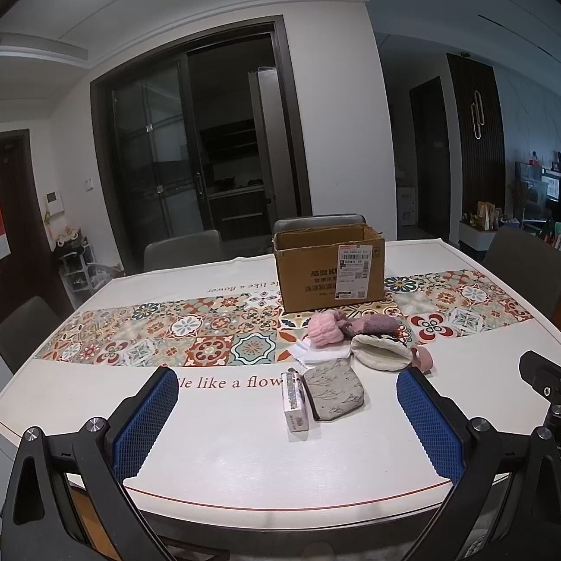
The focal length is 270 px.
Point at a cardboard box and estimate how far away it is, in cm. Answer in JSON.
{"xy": [315, 279], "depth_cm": 55.8}
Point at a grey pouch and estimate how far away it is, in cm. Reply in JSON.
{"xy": [334, 388], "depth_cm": 36.9}
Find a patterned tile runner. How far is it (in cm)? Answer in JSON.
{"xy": [231, 330], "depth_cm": 56.9}
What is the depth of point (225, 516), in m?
0.22
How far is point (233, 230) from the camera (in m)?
3.66
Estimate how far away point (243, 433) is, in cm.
33.5
